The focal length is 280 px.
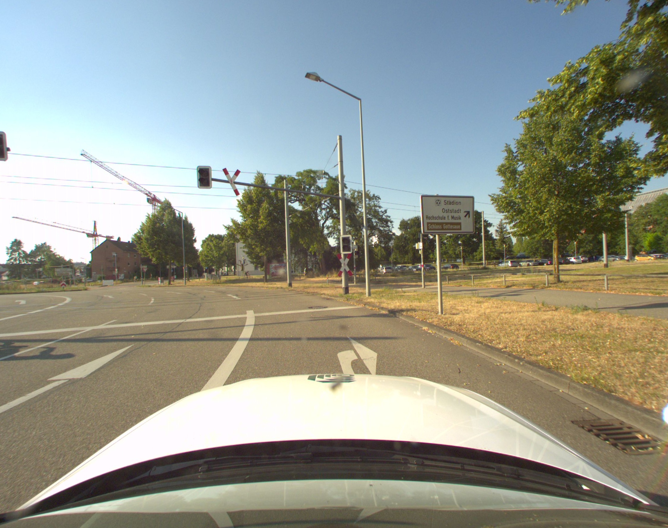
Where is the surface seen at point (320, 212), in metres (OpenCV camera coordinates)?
(-1.91, -6.89, 38.68)

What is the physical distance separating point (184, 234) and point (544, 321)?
4462 cm

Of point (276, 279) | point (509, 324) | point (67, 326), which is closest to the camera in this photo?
point (509, 324)

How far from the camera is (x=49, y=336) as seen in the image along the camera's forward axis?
711 centimetres

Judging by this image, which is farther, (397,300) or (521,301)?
(397,300)

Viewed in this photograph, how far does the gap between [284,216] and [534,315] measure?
23651mm

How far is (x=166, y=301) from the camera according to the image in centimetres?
1586

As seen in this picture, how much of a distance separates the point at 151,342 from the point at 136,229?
3911cm

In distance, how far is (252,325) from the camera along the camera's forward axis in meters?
7.95

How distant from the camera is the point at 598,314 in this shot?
7.30m

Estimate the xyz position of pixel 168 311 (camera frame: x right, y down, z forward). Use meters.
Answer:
(-6.77, 1.89, 11.42)

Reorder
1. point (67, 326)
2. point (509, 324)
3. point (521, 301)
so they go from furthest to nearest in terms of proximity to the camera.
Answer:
1. point (521, 301)
2. point (67, 326)
3. point (509, 324)

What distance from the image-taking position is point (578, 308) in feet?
25.8

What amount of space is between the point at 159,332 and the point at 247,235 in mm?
22410

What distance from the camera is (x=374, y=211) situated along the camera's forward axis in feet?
147

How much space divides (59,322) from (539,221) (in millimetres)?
21416

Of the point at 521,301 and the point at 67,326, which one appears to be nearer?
the point at 67,326

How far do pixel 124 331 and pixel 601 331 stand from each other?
1122cm

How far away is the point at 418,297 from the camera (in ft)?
41.0

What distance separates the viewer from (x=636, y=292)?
33.4 feet

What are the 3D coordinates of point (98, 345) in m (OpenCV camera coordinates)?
(-5.09, 1.75, 6.00)

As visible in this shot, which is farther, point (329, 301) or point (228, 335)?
point (329, 301)

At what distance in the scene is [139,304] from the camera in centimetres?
1444
